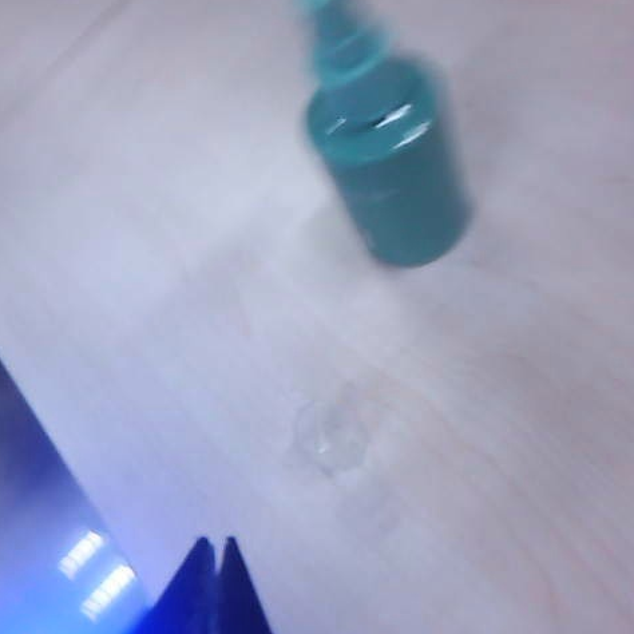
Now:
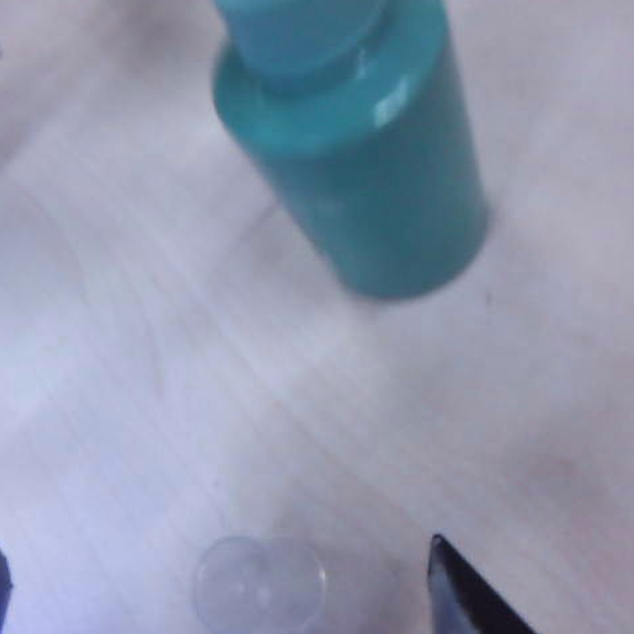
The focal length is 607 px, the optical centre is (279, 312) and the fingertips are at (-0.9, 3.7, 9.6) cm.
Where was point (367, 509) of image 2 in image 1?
[395, 395]
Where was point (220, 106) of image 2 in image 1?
[310, 131]
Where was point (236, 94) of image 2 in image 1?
[320, 126]
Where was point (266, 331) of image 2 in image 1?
[321, 286]
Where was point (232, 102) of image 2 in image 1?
[317, 130]
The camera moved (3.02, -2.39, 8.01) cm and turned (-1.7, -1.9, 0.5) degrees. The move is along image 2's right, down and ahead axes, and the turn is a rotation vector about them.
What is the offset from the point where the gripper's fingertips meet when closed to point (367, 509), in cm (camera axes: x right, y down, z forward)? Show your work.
Same point in image 1: (395, 395)
Lens distortion: small
With the camera's turn undone = (395, 395) rotated by (1.7, 1.9, -0.5) degrees = (416, 376)
Shift in y = 376 - 509 = -133 px
Pixels from centre = 376 - 312 = 64 px
Depth = (focal length · move down - pixels from centre · move ahead) / shift = (607 · (-2.39) - 64 · 8.01) / (-133) = (-1450.73 - 512.64) / (-133) = -1963.37 / (-133) = 14.8 cm
Right of the camera = (x - centre x) · depth / focal length = (367 - 279) · 14.8 / 607 = 2.1 cm
Down from the camera = (y - centre y) · depth / focal length = (509 - 312) · 14.8 / 607 = 4.8 cm
Offset = (right, down, depth) - fingertips = (2.1, 4.8, 14.8) - (-0.9, 3.7, 9.6) = (3.0, 1.1, 5.2) cm
Is that point where the fingertips would close? no
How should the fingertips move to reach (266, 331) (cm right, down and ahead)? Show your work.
Same point in image 1: (321, 286)
Lens distortion: small
With the camera's turn undone = (321, 286) rotated by (1.7, 1.9, -0.5) degrees = (341, 267)
Shift in x = 341 - 266 = 75 px
Pixels from centre = 341 - 279 = 62 px
Depth = (focal length · move right - pixels from centre · move ahead) / shift = (607 · 3.02 - 62 · 8.01) / 75 = (1833.14 - 496.62) / 75 = 1336.52 / 75 = 17.8 cm
Right of the camera = (x - centre x) · depth / focal length = (266 - 279) · 17.8 / 607 = -0.4 cm
Down from the camera = (y - centre y) · depth / focal length = (331 - 312) · 17.8 / 607 = 0.6 cm
Offset = (right, down, depth) - fingertips = (-0.4, 0.6, 17.8) - (-0.9, 3.7, 9.6) = (0.5, -3.1, 8.2) cm
Is that point where the fingertips would close? no
